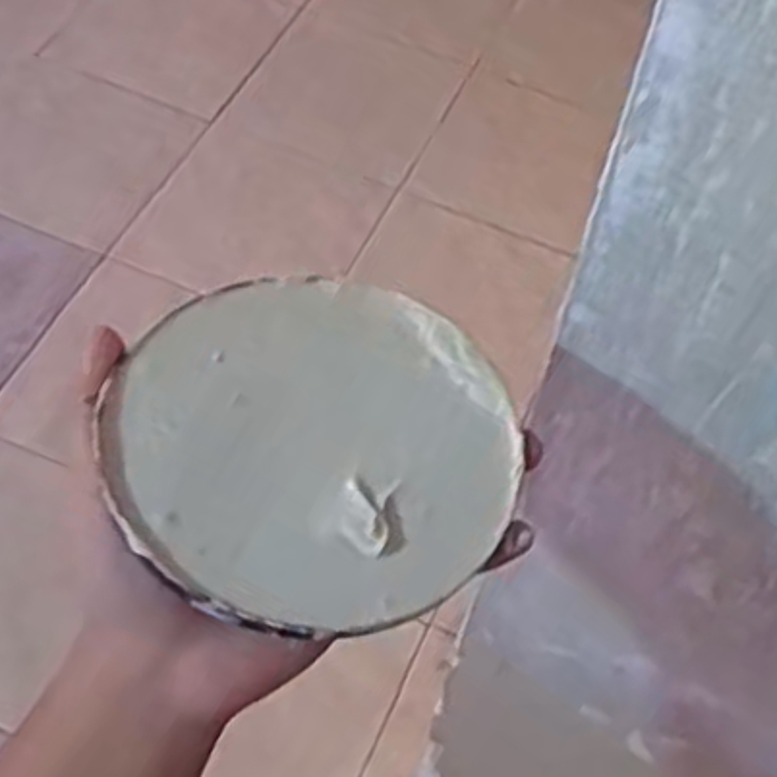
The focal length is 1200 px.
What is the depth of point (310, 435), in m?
0.42
